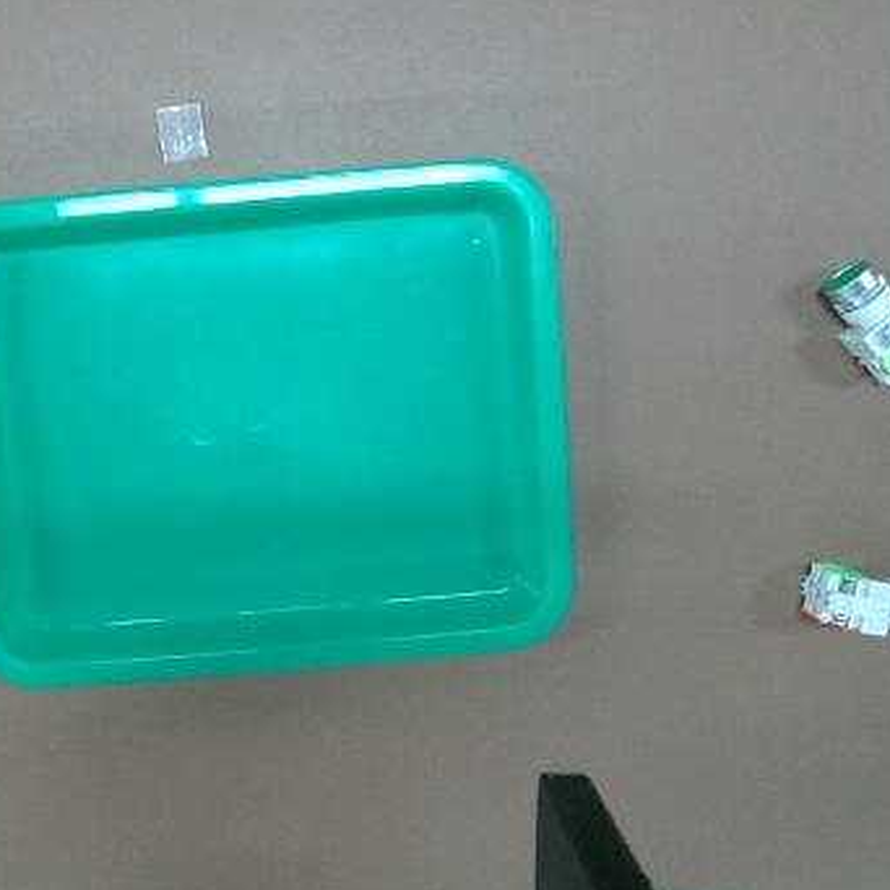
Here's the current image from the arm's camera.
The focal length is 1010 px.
The gap from the gripper tips to the green tray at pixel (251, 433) is around 41 cm.
The left/right gap between the gripper fingers and the small pale scrap measures 6 cm left.
The gripper, to aim squarely at the small pale scrap, must move in the image up.
